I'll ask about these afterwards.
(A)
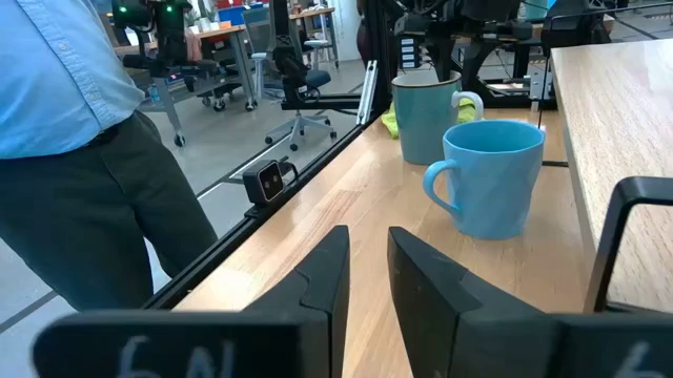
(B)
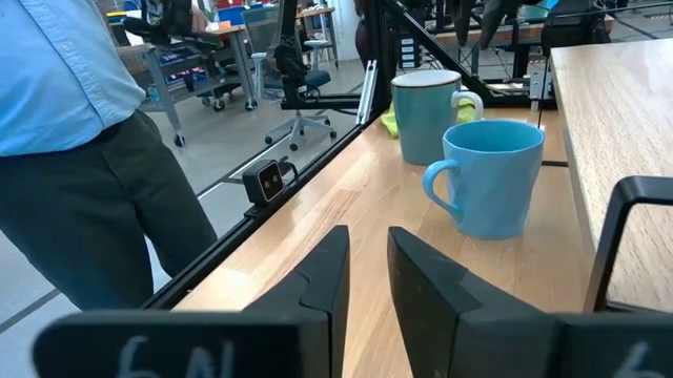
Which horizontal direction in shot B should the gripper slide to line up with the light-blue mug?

right

